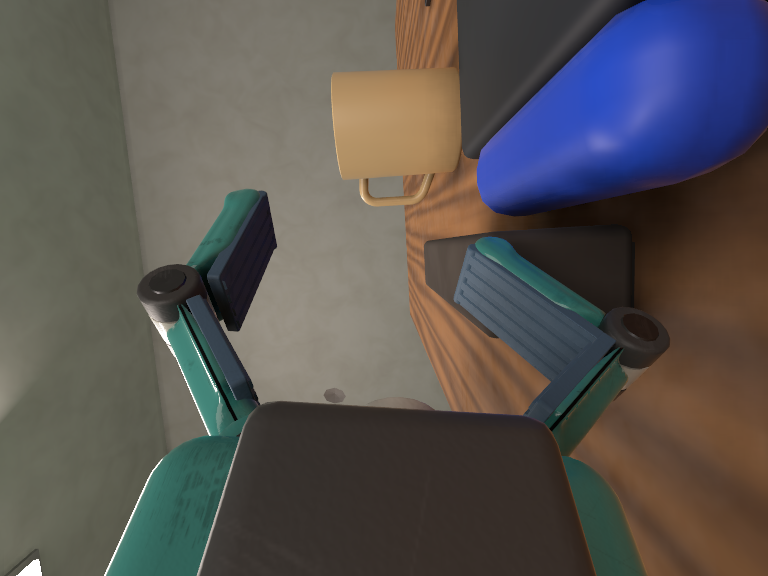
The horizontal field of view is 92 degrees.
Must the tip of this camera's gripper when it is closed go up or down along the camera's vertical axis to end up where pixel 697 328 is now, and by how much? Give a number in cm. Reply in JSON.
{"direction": "down", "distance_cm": 3.2}

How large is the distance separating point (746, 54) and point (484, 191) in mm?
108

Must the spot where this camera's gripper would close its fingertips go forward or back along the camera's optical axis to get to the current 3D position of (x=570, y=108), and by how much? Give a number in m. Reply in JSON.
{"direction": "back", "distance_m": 0.043}

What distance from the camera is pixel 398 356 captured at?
4.928 m

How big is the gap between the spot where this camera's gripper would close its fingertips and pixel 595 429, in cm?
12.9

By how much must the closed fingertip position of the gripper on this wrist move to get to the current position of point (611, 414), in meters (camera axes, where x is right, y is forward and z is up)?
(0.092, 0.018, -0.073)

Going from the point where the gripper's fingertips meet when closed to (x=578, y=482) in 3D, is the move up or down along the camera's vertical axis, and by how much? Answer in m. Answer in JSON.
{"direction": "down", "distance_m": 0.048}

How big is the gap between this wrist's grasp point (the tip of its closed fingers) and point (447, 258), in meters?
0.077

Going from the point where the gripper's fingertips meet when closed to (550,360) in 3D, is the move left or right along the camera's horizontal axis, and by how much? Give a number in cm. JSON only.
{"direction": "right", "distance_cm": 4.4}

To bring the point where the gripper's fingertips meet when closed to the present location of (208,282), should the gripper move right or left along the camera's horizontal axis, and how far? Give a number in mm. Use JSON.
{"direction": "left", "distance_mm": 53}

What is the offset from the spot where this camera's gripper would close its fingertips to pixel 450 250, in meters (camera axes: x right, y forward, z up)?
(0.032, 0.059, 0.000)

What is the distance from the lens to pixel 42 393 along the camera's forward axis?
3.288 meters

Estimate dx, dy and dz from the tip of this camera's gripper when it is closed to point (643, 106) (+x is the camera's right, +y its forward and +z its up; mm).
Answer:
(52, -58, 18)

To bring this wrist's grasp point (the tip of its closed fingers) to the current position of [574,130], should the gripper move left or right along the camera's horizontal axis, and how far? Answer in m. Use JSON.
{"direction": "right", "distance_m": 0.045}

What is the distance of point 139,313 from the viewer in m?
4.651

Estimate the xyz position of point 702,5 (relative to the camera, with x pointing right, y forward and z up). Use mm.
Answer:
(62, 72, 55)

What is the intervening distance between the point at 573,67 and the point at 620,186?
0.107 feet

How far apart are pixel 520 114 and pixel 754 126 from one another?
0.066m

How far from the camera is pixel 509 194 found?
151 millimetres

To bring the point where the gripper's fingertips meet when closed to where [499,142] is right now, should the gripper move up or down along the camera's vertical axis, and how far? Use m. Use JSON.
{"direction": "up", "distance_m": 0.039}
